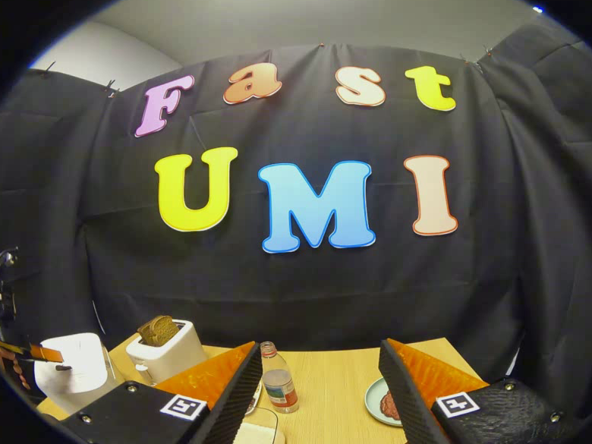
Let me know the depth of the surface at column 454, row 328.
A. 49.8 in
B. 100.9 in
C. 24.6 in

C. 24.6 in

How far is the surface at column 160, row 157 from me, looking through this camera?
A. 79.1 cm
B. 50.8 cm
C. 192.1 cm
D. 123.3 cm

A. 79.1 cm

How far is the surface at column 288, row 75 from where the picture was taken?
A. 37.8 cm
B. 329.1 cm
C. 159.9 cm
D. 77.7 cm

D. 77.7 cm

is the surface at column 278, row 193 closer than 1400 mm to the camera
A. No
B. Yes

B. Yes

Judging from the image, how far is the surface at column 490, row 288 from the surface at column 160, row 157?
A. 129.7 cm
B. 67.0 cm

A. 129.7 cm

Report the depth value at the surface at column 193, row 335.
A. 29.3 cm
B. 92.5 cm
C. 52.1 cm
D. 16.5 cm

C. 52.1 cm

